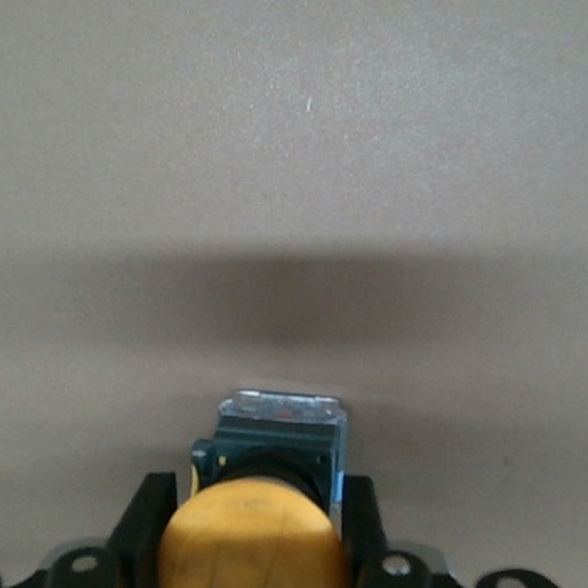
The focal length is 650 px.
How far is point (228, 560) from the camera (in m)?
0.13
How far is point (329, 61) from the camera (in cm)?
19.1
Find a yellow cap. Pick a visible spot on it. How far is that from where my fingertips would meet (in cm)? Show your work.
Where the fingertips would meet: at (262, 514), depth ≈ 16.4 cm
Yellow cap: at (251, 553), depth ≈ 12.9 cm
Forward = object depth - fingertip depth = 12.9 - 16.4 = -3.5 cm
Right of the fingertips ≈ 0.0 cm
Down from the fingertips ≈ -0.5 cm
Straight-line distance = √(forward² + right² + down²) = √((-3.5)² + 0.0² + (-0.5)²) = 3.5 cm
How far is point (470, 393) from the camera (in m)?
0.20
